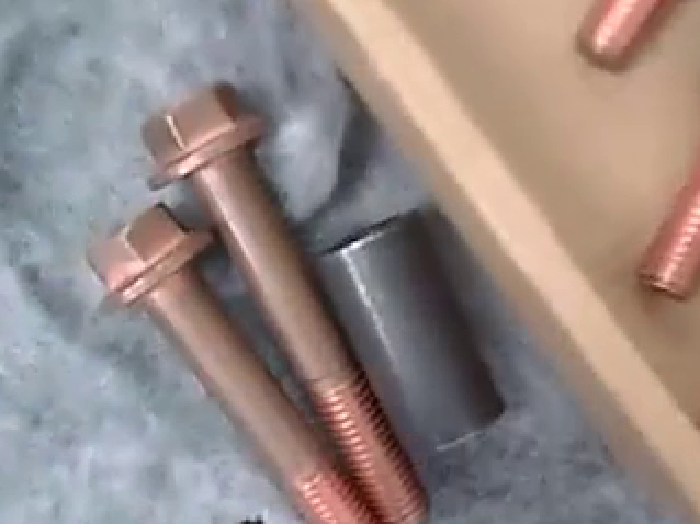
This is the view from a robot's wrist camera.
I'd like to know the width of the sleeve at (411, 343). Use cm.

1.8 cm

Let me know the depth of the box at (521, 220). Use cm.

12.1 cm

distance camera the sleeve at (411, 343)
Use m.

0.152 m

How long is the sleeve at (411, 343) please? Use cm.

3.6 cm

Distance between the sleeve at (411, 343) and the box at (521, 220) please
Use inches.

1.4 in

